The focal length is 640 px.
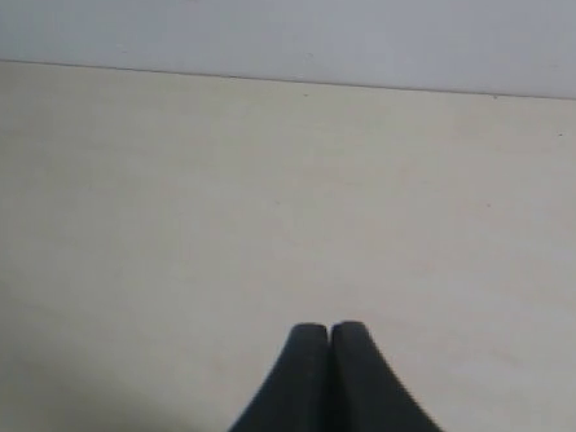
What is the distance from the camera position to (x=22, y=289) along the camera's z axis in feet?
2.372

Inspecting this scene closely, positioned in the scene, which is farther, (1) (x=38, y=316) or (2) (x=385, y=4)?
(1) (x=38, y=316)

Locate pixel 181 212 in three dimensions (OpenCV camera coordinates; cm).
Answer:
(-10.7, -0.3, 64.9)

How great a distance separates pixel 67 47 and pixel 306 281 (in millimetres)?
460

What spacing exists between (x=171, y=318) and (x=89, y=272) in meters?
0.130

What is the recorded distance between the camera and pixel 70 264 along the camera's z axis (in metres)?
0.701

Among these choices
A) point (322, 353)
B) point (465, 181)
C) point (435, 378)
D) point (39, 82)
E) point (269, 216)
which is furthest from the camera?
point (39, 82)

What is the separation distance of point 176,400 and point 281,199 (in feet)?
0.651

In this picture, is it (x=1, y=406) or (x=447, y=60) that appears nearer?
(x=447, y=60)

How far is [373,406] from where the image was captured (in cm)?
8.7

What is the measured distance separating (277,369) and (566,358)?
15.09 inches

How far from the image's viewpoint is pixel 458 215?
1.639 ft

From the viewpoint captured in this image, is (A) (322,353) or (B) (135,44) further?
(B) (135,44)

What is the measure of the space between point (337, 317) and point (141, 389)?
20.0 centimetres

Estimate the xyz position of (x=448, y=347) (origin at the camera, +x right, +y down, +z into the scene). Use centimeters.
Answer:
(11.8, 9.6, 46.6)

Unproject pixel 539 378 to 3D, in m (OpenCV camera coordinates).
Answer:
(0.169, 0.109, 0.428)

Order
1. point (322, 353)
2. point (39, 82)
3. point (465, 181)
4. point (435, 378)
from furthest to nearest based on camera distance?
point (39, 82)
point (465, 181)
point (435, 378)
point (322, 353)

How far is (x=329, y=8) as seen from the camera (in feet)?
1.657

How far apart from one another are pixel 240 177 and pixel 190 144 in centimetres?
8.6

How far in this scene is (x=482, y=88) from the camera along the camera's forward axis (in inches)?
20.70

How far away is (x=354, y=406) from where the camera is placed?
0.088 m

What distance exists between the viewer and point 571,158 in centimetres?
47.1

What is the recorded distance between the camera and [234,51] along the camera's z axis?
635 millimetres
